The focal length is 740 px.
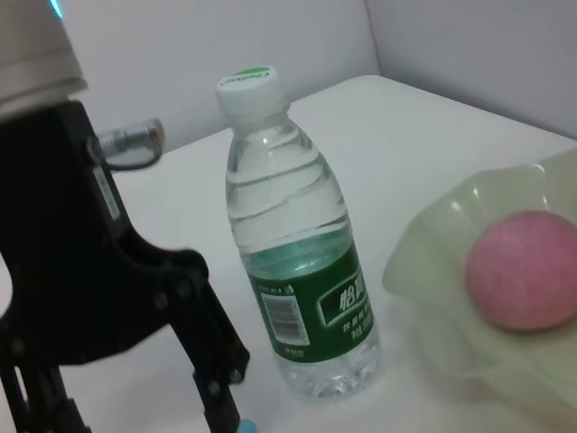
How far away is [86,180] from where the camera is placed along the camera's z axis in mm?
280

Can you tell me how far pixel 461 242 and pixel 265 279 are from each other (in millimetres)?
134

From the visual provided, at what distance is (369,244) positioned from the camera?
1.779 feet

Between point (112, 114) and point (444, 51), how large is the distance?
1.177ft

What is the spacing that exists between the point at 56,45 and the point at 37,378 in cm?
13.4

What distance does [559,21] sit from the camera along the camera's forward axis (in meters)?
0.57

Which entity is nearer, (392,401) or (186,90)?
(392,401)

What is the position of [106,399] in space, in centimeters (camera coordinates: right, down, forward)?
(-11.1, 11.1, 46.5)

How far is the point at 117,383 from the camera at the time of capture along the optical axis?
47.7 cm

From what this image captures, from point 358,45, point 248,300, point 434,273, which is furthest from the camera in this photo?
point 358,45

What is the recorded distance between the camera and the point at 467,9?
26.74 inches

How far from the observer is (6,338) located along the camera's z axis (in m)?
0.30

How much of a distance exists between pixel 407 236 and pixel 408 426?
0.344ft

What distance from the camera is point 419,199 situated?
22.98 inches

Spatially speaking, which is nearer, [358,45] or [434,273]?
[434,273]

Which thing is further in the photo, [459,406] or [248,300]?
[248,300]

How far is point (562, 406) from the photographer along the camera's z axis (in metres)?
0.32

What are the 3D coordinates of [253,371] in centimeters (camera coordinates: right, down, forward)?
(-2.1, 9.3, 45.0)

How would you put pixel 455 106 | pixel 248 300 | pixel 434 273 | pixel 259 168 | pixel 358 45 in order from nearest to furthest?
pixel 259 168 → pixel 434 273 → pixel 248 300 → pixel 455 106 → pixel 358 45

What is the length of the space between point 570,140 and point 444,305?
0.27 m

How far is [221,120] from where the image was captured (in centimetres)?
86.8

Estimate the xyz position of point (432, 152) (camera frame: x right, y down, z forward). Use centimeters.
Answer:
(12.6, -5.6, 65.0)

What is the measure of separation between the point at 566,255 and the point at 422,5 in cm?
43.8
